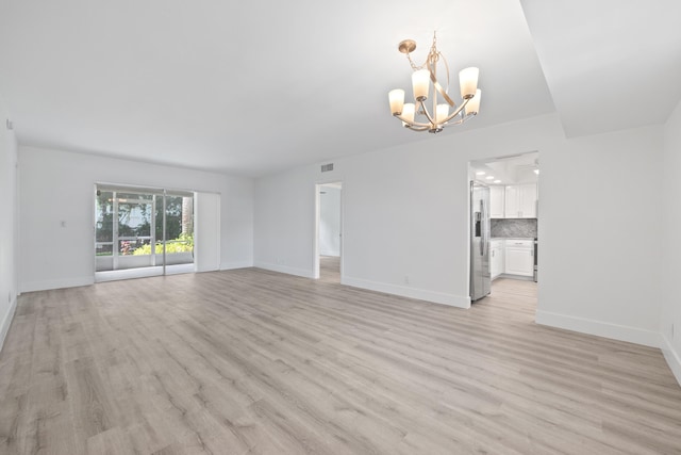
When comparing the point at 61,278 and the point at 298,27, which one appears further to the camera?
the point at 61,278

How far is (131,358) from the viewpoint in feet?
9.02

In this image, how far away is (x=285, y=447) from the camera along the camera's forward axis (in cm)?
165

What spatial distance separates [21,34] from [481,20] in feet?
11.3

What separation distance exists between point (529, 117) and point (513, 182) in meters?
3.54

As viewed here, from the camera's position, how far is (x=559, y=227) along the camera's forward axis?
12.0 feet

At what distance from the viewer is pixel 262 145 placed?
5.29m

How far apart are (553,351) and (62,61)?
5.46 meters

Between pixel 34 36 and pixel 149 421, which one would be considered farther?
pixel 34 36

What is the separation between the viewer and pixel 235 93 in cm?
320

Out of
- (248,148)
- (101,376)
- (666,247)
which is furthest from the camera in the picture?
(248,148)

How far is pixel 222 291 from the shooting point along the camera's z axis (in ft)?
18.4

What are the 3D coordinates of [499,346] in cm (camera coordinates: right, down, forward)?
(169, 127, 304)

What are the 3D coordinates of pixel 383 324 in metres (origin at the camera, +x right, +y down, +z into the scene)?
(0.56, 1.26, 3.72)

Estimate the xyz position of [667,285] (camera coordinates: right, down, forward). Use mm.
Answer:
(3259, 572, 2855)

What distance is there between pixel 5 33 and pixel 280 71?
206 centimetres

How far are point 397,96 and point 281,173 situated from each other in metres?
5.87

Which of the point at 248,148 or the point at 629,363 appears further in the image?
the point at 248,148

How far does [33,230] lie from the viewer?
5559 mm

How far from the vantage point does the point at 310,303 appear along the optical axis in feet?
15.6

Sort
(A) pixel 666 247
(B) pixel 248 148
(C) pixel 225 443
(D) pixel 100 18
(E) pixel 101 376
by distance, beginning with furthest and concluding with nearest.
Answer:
(B) pixel 248 148, (A) pixel 666 247, (E) pixel 101 376, (D) pixel 100 18, (C) pixel 225 443

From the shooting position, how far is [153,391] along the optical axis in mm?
2199

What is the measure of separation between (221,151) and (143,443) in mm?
5089
